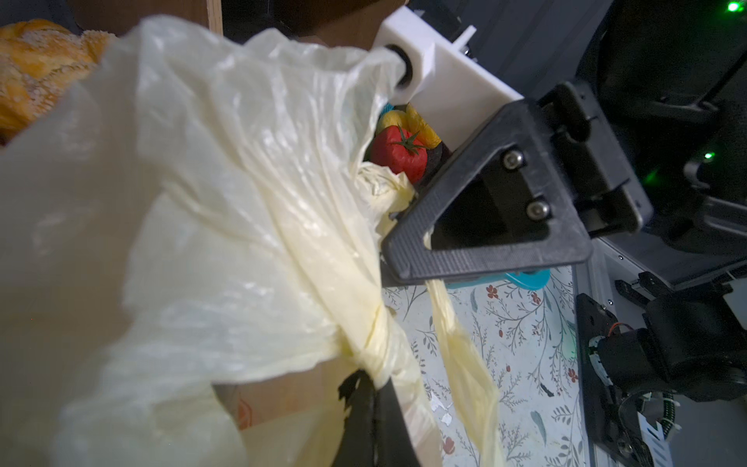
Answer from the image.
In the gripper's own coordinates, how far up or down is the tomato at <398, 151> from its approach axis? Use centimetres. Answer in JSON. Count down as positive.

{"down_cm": -2.6}

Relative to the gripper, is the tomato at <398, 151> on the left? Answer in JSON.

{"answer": false}

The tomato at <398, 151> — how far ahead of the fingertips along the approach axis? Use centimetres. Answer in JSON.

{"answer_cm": 27.5}

